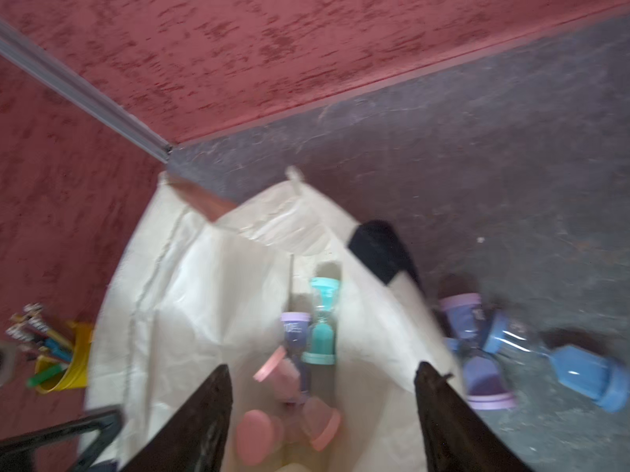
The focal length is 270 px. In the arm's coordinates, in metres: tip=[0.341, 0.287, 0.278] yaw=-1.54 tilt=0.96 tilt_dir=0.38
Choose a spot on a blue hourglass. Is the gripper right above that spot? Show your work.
Blue hourglass: at (588, 375)
Spot straight below the gripper: (417, 366)
Offset right in the image ≈ 0.147 m
Offset up in the image ≈ -0.004 m
Image right, in the arm's axes = (cos(yaw), sin(yaw)) = (cos(-1.54), sin(-1.54)) = (0.031, -1.000)
Image up, in the arm's axes = (-sin(yaw), cos(yaw)) = (1.000, 0.031)
Move = offset right * image right + offset up * image up = 0.147 * (0.031, -1.000) + (-0.004) * (1.000, 0.031) = (0.001, -0.147) m
Goal = tip + move = (0.341, 0.287) + (0.001, -0.147) = (0.342, 0.140) m
Length of the move = sqrt(0.001^2 + (-0.147)^2) = 0.147 m
Lined up (within 0.02 m)? 0.147 >= 0.02, so no
